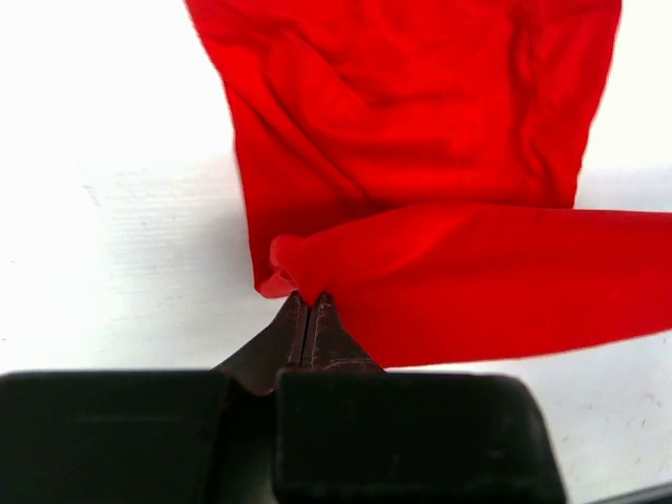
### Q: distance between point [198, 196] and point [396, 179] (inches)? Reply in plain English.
The distance from point [198, 196] to point [396, 179] is 5.1 in.

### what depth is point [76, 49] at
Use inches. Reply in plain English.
The depth at point [76, 49] is 8.7 in.

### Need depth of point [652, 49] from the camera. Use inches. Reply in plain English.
From the viewpoint of this photo, point [652, 49] is 11.8 in away.

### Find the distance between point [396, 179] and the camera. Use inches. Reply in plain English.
The photo places point [396, 179] at a depth of 11.0 in.

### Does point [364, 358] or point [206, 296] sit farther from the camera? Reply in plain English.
As for point [364, 358] and point [206, 296], the farther away is point [206, 296].

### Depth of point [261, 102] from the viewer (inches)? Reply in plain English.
Measured from the camera, point [261, 102] is 9.7 in away.

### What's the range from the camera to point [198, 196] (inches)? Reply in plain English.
Looking through the camera, point [198, 196] is about 10.2 in away.

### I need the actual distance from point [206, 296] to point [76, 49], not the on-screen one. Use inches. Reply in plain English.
The direct distance between point [206, 296] and point [76, 49] works out to 6.4 in.

